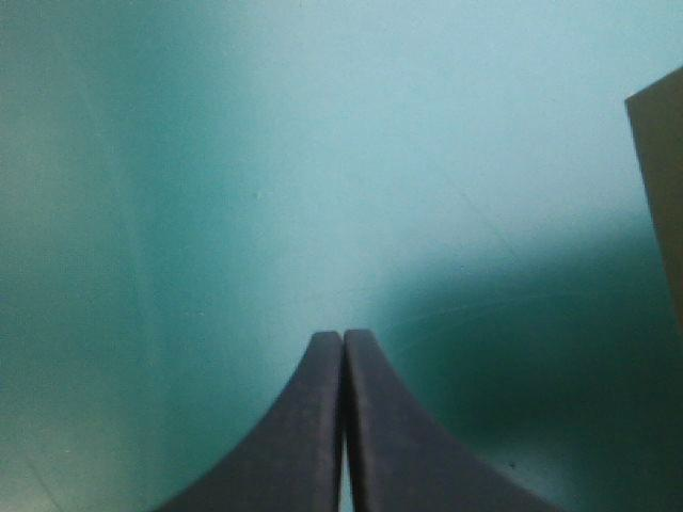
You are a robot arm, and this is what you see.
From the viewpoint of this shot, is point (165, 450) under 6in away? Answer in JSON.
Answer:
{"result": false}
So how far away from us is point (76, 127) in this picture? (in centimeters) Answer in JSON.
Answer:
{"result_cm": 31.7}
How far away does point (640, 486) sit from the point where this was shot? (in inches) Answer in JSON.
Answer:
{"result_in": 11.7}
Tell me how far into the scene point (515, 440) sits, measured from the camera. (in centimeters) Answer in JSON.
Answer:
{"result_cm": 29.9}
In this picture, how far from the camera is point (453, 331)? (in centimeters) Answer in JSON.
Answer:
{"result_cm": 31.4}
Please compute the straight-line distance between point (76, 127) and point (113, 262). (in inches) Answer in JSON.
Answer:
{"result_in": 3.4}
